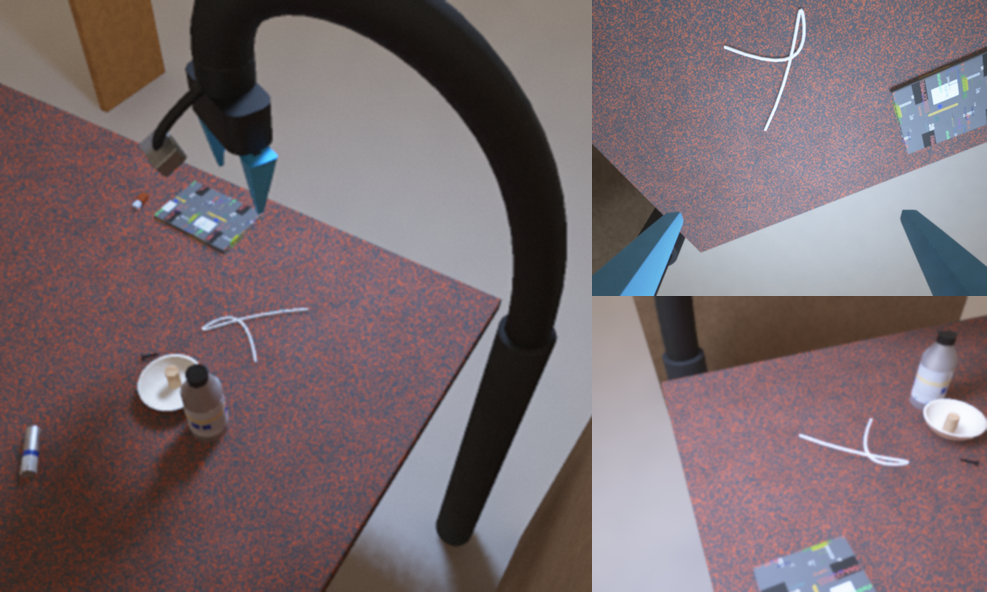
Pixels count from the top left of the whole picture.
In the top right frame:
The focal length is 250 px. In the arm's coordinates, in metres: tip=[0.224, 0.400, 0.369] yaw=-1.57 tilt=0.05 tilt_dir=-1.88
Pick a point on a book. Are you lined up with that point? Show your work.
Book: pixel (943, 103)
Spot straight below the gripper: (781, 77)
Gap right in the image ≈ 0.247 m
Gap up in the image ≈ -0.042 m
Image right, in the arm's axes = (cos(yaw), sin(yaw)) = (cos(-1.57), sin(-1.57)) = (0.001, -1.000)
Image up, in the arm's axes = (-sin(yaw), cos(yaw)) = (1.000, 0.001)
Move = gap right × image right + gap up × image up = 0.247 × (0.001, -1.000) + (-0.042) × (1.000, 0.001) = (-0.042, -0.247) m
Target = tip + move = (0.224, 0.400) + (-0.042, -0.247) = (0.182, 0.153) m
Length of the move = √((-0.042)² + (-0.247)²) = 0.251 m
Lined up (within 0.02 m)? 0.251 ≥ 0.02, so no
